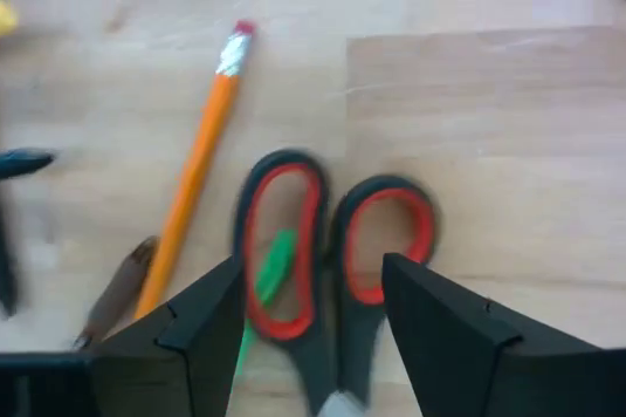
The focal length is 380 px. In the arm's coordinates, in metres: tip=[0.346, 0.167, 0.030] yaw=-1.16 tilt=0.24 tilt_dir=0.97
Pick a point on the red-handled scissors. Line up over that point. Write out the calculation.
Red-handled scissors: at (344, 260)
Going straight down, the gripper lands at: (327, 243)
Offset right in the picture ≈ 0.007 m
Offset up in the picture ≈ -0.006 m
Picture right, in the arm's axes = (cos(yaw), sin(yaw)) = (cos(-1.16), sin(-1.16)) = (0.399, -0.917)
Picture up, in the arm's axes = (-sin(yaw), cos(yaw)) = (0.917, 0.399)
Move = offset right × picture right + offset up × picture up = 0.007 × (0.399, -0.917) + (-0.006) × (0.917, 0.399) = (-0.003, -0.009) m
Target = tip + move = (0.346, 0.167) + (-0.003, -0.009) = (0.343, 0.158) m
Length of the move = √((-0.003)² + (-0.009)²) = 0.009 m
Lined up to begin with (within 0.02 m)? 0.009 < 0.02, so yes
